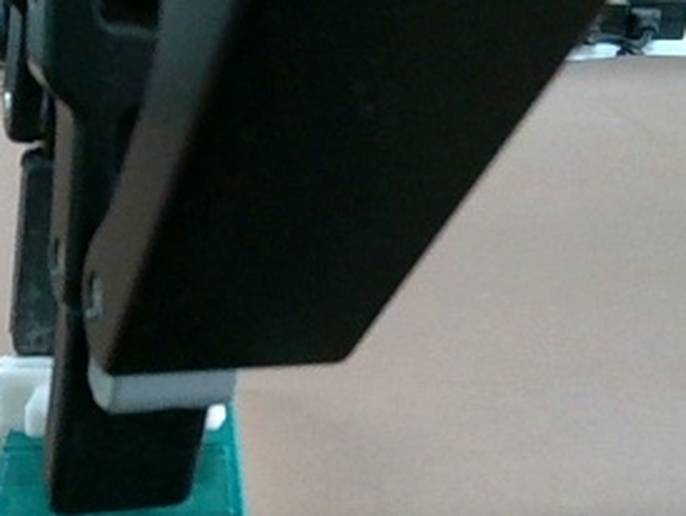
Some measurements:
The spot at x=301, y=179 sits 4 in from the camera.
Measured from the camera, the spot at x=51, y=136 sits behind the spot at x=426, y=121 by 2 in.
The 3D distance between the spot at x=426, y=121 and the spot at x=511, y=249 comes to 10 in.
In camera coordinates, the spot at x=509, y=66 has a depth of 4 in.
Along the camera's viewing axis, the spot at x=511, y=249 is 14 in out.
